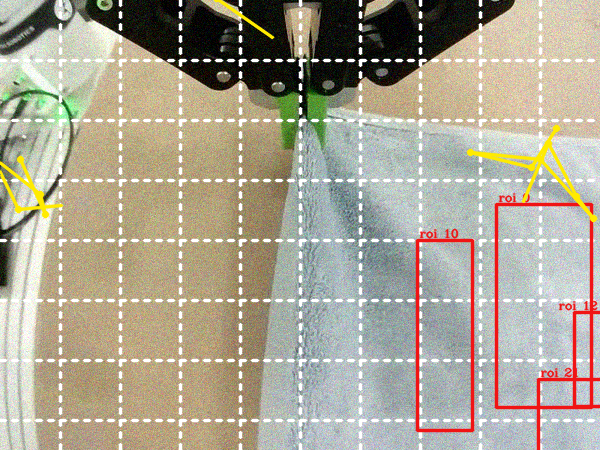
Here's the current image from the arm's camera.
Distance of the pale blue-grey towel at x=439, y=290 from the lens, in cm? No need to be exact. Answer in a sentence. The camera sees the pale blue-grey towel at x=439, y=290 at a depth of 15 cm.
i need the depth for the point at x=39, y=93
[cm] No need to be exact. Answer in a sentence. The depth of the point at x=39, y=93 is 35 cm.
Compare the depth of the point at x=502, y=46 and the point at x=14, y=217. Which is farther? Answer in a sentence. When the point at x=502, y=46 and the point at x=14, y=217 are compared by camera distance, the farther is the point at x=14, y=217.
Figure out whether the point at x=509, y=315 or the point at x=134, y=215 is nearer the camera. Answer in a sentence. In this photo, of the point at x=134, y=215 and the point at x=509, y=315, the one closer to the camera is the point at x=509, y=315.
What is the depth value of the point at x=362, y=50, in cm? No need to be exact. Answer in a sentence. The point at x=362, y=50 appears at a camera distance of 10 cm.
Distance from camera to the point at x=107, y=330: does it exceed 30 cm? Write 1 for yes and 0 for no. 0
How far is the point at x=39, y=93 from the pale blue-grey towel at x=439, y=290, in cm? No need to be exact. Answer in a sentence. Between the point at x=39, y=93 and the pale blue-grey towel at x=439, y=290, the distance is 51 cm.
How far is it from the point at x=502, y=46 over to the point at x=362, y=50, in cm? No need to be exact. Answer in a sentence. The straight-line distance between the point at x=502, y=46 and the point at x=362, y=50 is 20 cm.
